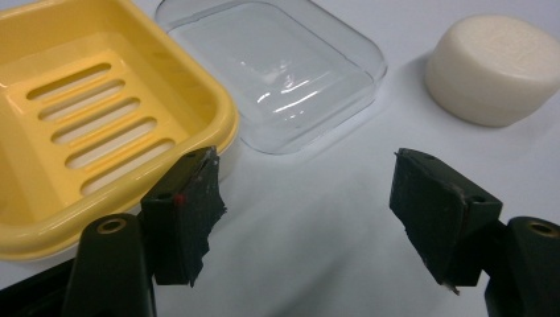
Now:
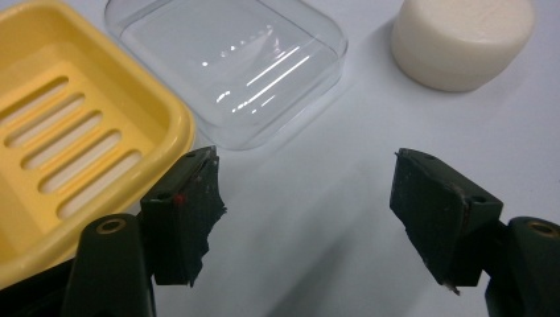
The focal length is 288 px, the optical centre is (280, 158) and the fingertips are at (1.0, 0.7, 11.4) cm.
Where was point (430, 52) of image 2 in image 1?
[469, 83]
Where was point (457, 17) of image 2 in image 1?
[496, 53]
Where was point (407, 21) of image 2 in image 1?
[445, 52]
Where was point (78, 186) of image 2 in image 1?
[107, 166]
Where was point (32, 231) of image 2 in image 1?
[52, 202]
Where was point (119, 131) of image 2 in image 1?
[155, 119]
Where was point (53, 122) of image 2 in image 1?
[90, 103]
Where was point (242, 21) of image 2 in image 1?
[285, 37]
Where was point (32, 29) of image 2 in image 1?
[84, 16]
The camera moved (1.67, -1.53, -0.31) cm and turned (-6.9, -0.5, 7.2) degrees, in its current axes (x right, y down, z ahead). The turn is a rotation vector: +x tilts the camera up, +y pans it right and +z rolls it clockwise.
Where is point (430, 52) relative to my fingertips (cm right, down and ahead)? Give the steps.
Match in image 1: (469, 83)
Lens distortion: small
With the camera's turn undone = (469, 83) rotated by (6.9, 0.5, -7.2) degrees = (468, 19)
Disparity in x = 468 - 430 = 38 px
Pixels from centre = 468 - 280 = 188 px
Depth = (focal length × move right - pixels from centre × move ahead) / disparity = (288 × 1.67 - 188 × (-0.31)) / 38 = (480.96 - (-58.28)) / 38 = 539.24 / 38 = 14.2 cm
Right of the camera = (x - centre x) × depth / focal length = (430 - 280) × 14.2 / 288 = 7.4 cm
Down from the camera = (y - centre y) × depth / focal length = (52 - 158) × 14.2 / 288 = -5.2 cm
Offset = (right, down, depth) - fingertips = (7.4, -5.2, 14.2) - (1.0, 0.7, 11.4) = (6.4, -5.9, 2.8) cm
Between the fingers? no
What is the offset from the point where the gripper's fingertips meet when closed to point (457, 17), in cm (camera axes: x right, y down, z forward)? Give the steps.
Match in image 1: (496, 53)
Lens distortion: small
With the camera's turn undone = (496, 53) rotated by (6.9, 0.5, -7.2) degrees = (495, -18)
Disparity in x = 495 - 457 = 38 px
Pixels from centre = 495 - 280 = 215 px
Depth = (focal length × move right - pixels from centre × move ahead) / disparity = (288 × 1.67 - 215 × (-0.31)) / 38 = (480.96 - (-66.65)) / 38 = 547.61 / 38 = 14.4 cm
Right of the camera ≈ 9.0 cm
Down from the camera ≈ -7.1 cm
Offset = (right, down, depth) - fingertips = (9.0, -7.1, 14.4) - (1.0, 0.7, 11.4) = (8.0, -7.8, 3.0) cm
Between the fingers? no
